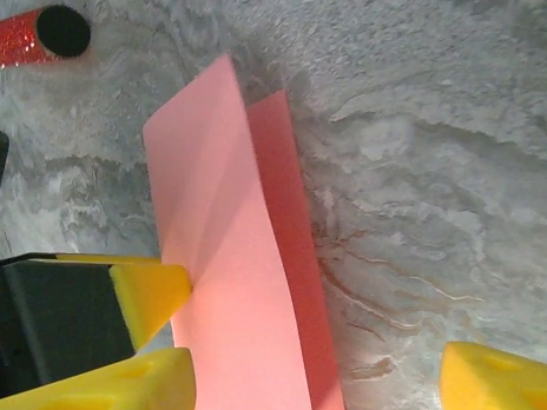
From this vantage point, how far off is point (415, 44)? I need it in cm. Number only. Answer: 15.6
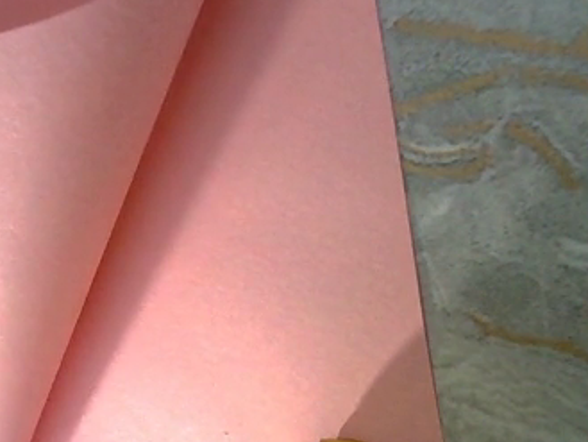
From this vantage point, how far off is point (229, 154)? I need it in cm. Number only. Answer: 8.3
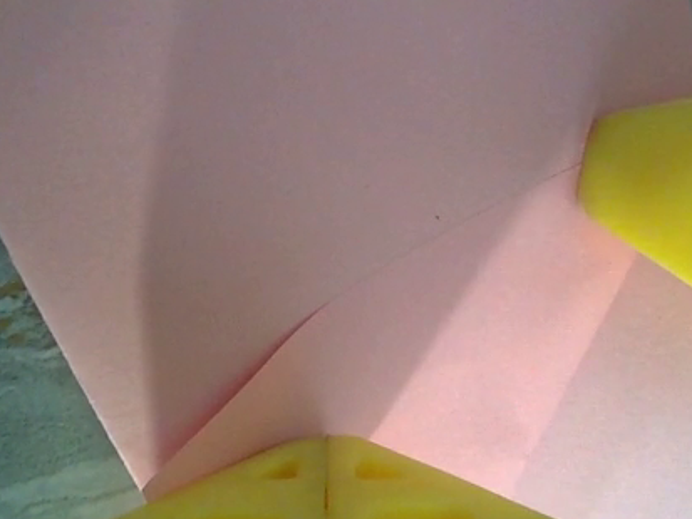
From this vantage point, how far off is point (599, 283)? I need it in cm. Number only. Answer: 11.8
